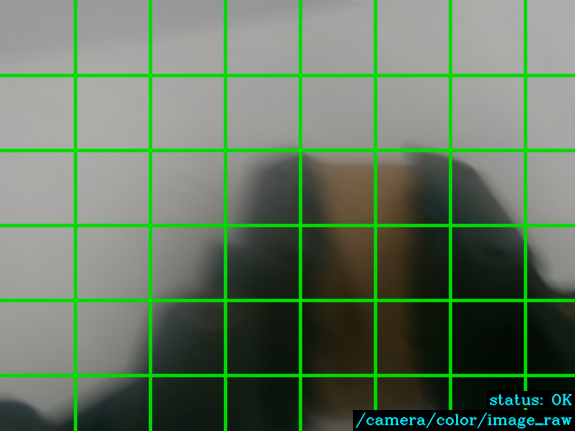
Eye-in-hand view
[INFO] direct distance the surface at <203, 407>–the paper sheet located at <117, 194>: 6.1 cm
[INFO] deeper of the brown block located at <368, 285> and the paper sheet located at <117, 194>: the paper sheet
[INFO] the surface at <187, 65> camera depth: 12.4 cm
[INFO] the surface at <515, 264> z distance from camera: 7.6 cm
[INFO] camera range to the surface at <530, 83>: 12.9 cm
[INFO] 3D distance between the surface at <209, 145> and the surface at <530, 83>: 6.4 cm
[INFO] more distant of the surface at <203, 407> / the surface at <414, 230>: the surface at <414, 230>
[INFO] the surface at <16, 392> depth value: 10.4 cm
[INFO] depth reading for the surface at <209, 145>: 11.9 cm
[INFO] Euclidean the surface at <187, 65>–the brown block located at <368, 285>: 5.7 cm
